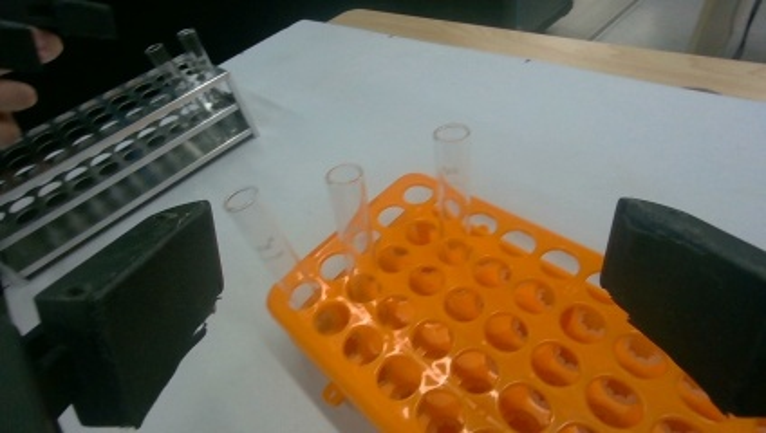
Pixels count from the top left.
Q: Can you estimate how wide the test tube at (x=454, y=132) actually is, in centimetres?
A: 1.4
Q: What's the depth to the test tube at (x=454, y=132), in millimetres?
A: 163
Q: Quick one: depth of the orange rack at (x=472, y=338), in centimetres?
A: 16.9
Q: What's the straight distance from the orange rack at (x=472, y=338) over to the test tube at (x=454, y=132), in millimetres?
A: 88
